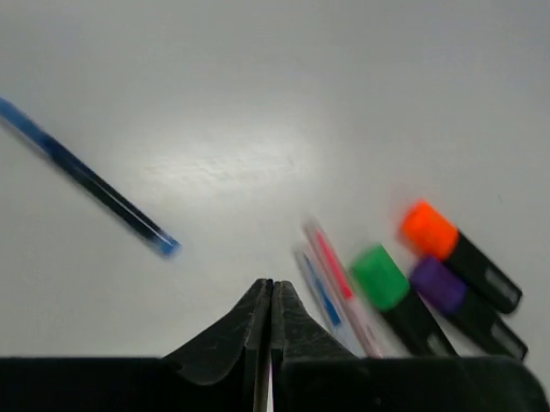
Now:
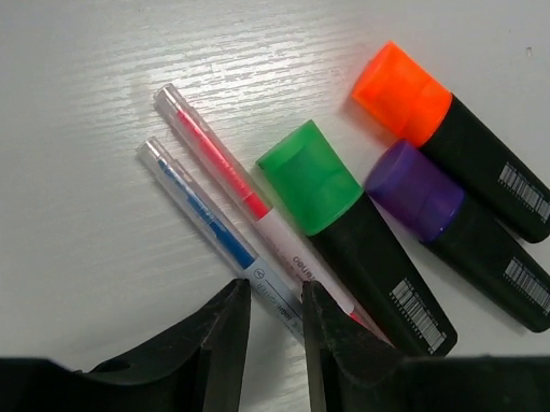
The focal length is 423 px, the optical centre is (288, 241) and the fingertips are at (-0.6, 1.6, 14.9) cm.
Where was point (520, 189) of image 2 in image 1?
[497, 284]
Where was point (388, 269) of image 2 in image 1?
[426, 331]
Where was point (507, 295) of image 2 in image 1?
[493, 348]
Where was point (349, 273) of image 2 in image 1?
[402, 333]
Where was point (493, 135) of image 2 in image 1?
[481, 252]
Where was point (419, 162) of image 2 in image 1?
[440, 268]
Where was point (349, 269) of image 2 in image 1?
[402, 331]
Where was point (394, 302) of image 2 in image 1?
[430, 351]
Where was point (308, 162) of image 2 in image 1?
[379, 268]
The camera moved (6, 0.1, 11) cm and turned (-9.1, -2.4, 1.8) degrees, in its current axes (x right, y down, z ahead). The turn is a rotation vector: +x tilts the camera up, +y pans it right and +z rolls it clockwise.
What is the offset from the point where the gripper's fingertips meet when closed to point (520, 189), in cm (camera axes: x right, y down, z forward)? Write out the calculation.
In image 1: (497, 284)
Lens distortion: small, but the shift is too small to rely on once the turn is undone
Depth by eye ≈ 16.8 cm
Right of the camera = (x - centre x) × depth / focal length = (520 - 288) × 16.8 / 423 = 9.2 cm
Down from the camera = (y - centre y) × depth / focal length = (189 - 241) × 16.8 / 423 = -2.1 cm
From the fingertips = (right, down, depth) - fingertips = (9.2, -2.1, 16.8) - (-0.6, 1.6, 14.9) = (9.8, -3.7, 1.9) cm
Between the fingers? no
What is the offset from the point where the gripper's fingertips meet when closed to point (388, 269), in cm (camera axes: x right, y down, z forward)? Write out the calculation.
In image 1: (426, 331)
Lens distortion: small
Corrected for the turn = (426, 331) rotated by (9.1, 2.4, -1.8) degrees = (445, 259)
Shift in x = 445 - 388 = 57 px
Pixels from centre = 445 - 288 = 157 px
Depth = (focal length × move right - pixels from centre × move ahead) / shift = (423 × 6 - 157 × 11) / 57 = (2538 - 1727) / 57 = 811 / 57 = 14.2 cm
Right of the camera = (x - centre x) × depth / focal length = (388 - 288) × 14.2 / 423 = 3.4 cm
Down from the camera = (y - centre y) × depth / focal length = (269 - 241) × 14.2 / 423 = 0.9 cm
From the fingertips = (right, down, depth) - fingertips = (3.4, 0.9, 14.2) - (-0.6, 1.6, 14.9) = (4.0, -0.7, -0.7) cm
Between the fingers? maybe
